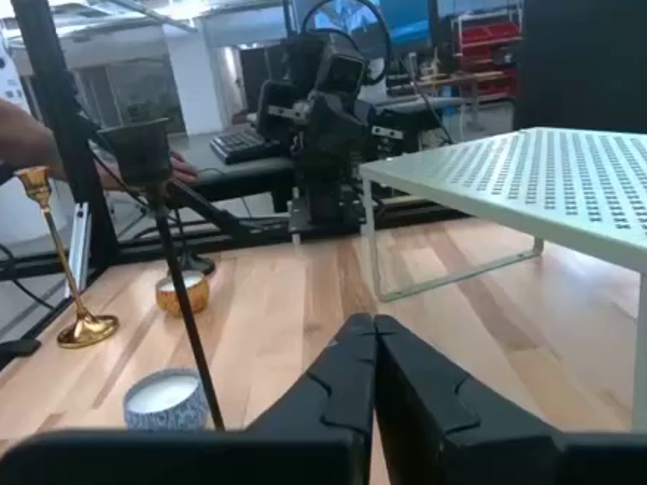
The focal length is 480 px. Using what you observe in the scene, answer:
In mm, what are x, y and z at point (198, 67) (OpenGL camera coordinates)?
(-1055, 1476, -4053)

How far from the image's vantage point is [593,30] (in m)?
3.69

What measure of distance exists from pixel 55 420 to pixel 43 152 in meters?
0.44

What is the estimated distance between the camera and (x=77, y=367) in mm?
484

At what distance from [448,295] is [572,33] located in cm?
423.8

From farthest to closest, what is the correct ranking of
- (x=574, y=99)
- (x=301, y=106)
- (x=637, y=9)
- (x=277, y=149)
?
1. (x=574, y=99)
2. (x=637, y=9)
3. (x=277, y=149)
4. (x=301, y=106)

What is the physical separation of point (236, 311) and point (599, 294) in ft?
1.28

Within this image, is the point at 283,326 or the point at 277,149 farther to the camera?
the point at 277,149

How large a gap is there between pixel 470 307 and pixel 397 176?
0.17 metres

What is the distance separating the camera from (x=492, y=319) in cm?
46.3

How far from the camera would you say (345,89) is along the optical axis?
58.9cm

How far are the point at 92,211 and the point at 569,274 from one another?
26.63 inches

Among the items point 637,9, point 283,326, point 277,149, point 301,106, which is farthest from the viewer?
point 637,9

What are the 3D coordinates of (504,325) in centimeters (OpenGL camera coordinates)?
(17.2, -7.8, -44.9)

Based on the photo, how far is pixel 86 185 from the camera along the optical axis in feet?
2.39

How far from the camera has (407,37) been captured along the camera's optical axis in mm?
975

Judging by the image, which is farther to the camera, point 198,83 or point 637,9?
point 198,83

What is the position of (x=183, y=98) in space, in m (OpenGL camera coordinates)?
(-1.223, 1.261, -4.202)

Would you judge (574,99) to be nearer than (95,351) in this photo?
No

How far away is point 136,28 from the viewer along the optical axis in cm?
398.9

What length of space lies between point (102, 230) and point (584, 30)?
4199 mm

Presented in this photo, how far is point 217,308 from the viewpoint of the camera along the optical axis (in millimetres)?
569

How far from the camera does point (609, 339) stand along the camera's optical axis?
40.4cm
